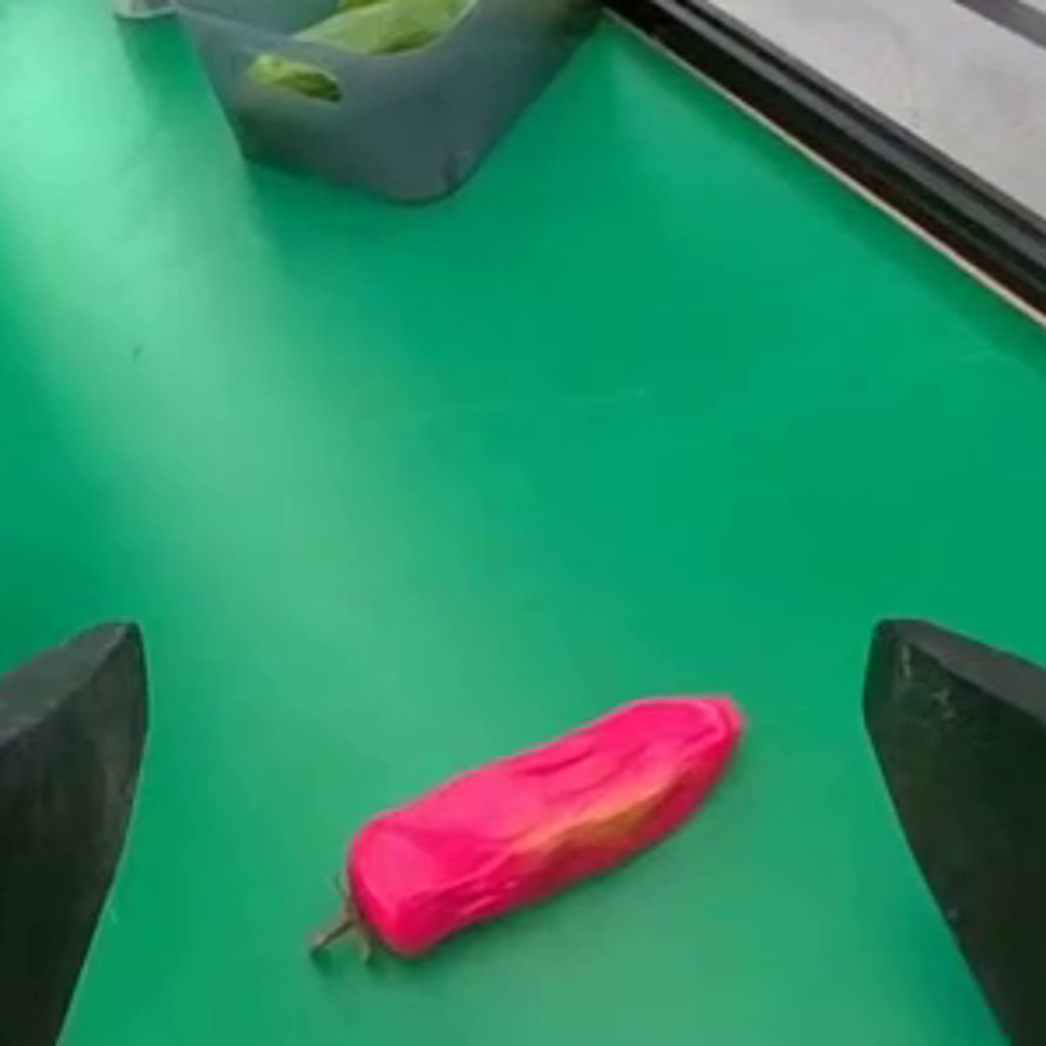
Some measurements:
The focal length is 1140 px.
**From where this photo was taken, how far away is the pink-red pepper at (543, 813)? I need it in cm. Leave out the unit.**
31.1

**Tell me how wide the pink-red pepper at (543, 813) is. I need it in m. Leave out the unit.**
0.039

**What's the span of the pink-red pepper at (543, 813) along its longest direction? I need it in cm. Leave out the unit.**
12.4

